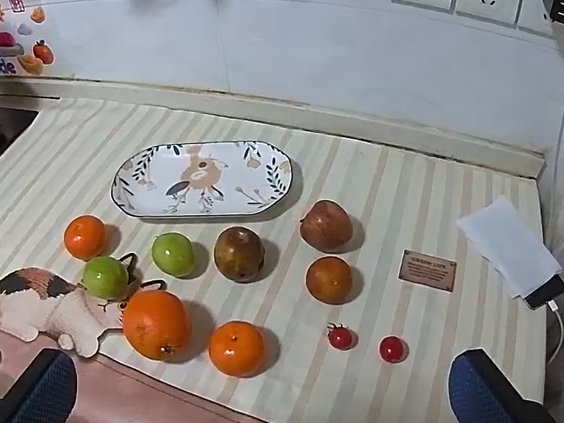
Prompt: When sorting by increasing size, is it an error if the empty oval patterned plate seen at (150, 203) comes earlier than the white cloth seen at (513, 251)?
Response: yes

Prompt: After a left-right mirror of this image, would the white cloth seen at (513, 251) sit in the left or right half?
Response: left

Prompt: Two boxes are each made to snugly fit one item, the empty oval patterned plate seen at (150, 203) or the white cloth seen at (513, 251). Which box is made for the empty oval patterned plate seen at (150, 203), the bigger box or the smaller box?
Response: the bigger box

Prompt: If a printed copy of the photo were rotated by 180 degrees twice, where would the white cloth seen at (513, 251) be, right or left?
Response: right

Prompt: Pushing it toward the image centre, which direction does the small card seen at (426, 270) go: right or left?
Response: left

